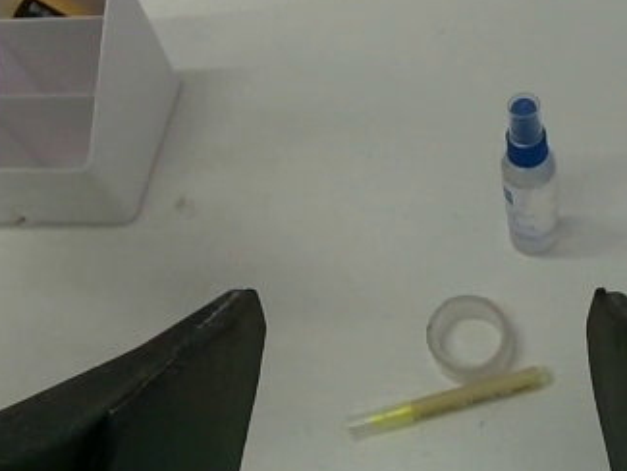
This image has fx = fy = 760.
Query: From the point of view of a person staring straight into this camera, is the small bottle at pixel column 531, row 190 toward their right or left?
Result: left
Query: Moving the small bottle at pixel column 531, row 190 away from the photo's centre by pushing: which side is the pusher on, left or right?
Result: left
